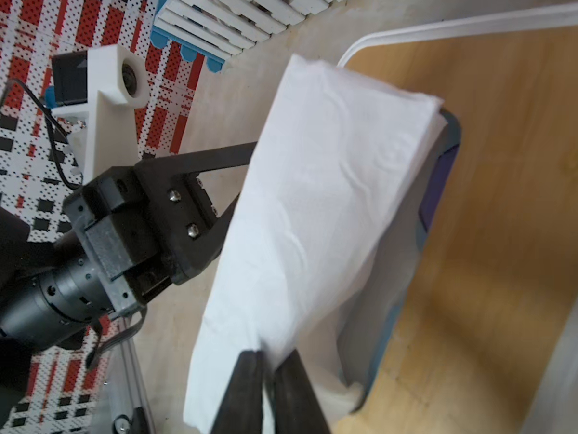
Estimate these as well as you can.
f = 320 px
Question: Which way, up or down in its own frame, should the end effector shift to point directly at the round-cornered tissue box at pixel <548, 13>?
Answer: Up

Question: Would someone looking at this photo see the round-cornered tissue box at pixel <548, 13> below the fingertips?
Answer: No

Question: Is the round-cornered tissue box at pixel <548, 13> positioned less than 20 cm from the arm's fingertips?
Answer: Yes

